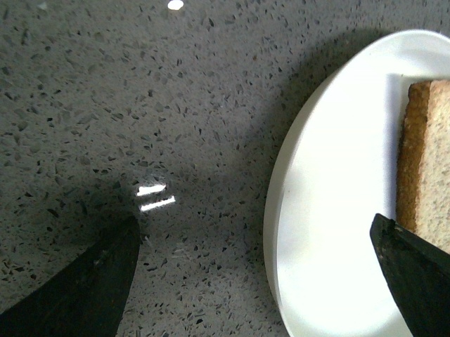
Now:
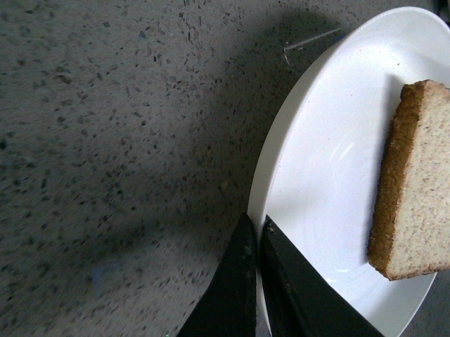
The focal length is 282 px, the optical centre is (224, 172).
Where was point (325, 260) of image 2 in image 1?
out of view
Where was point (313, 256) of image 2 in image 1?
out of view
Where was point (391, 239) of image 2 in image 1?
out of view
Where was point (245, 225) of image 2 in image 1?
on the gripper
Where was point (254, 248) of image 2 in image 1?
on the gripper
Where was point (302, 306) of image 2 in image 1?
on the gripper
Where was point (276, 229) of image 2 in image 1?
on the gripper
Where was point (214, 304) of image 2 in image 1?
on the gripper
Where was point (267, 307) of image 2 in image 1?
on the gripper
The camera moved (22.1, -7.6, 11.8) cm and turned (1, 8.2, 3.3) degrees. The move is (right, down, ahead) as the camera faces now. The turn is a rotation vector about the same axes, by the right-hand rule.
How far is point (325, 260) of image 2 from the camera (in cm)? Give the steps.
Match in image 1: out of view, so can't triangulate
Depth ≈ 14.6 cm
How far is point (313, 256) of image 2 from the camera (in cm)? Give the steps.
Match in image 1: out of view, so can't triangulate
Depth ≈ 14.1 cm
